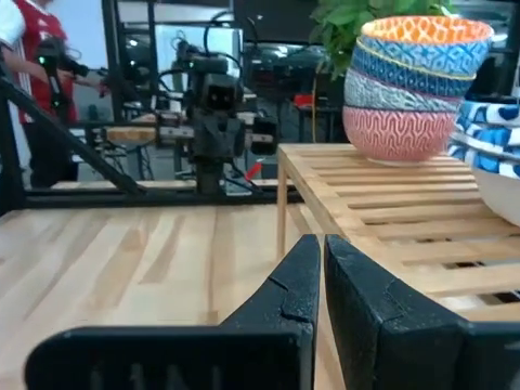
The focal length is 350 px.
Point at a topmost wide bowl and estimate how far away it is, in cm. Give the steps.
Location: (439, 44)
Opposite edges: (360, 36), (488, 51)
Span in the image = sqrt((488 - 360)**2 + (51 - 36)**2) = 129 px
True span ~ 11.7 cm
Distance = focal length * true span / span in the image = 350 * 11.7 / 129 = 31.7 cm
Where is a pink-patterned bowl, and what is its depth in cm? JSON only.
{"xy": [398, 137], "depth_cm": 32.9}
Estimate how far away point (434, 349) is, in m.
0.040
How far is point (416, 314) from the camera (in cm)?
6.0
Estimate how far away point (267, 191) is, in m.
0.771
